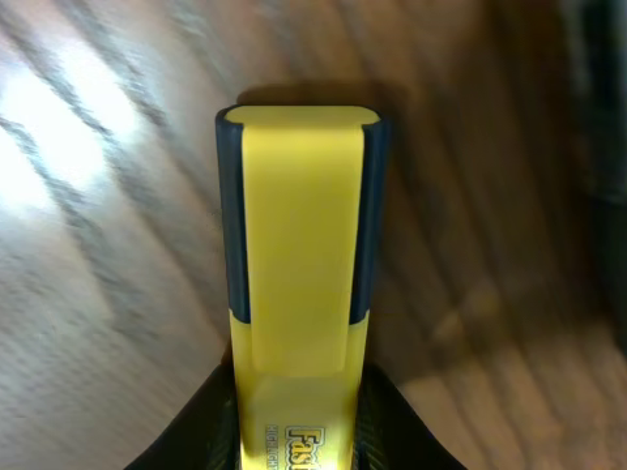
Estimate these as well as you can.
Please verify whether the lens is less than 24 cm from the surface at (473,368).
Yes

What's the 3D distance the surface at (600,72) to the surface at (5,410)? (in cm)
14 cm

Is the surface at (621,366) further away from the camera than the surface at (65,277)?
Yes

How far off is the surface at (435,255) from whoever took this picture? (in cm)
8 cm

dist the surface at (65,277) to the surface at (435,255)? (in cm)
7 cm

Determine whether the surface at (600,72) or the surface at (5,410) is closer to the camera.
The surface at (600,72)

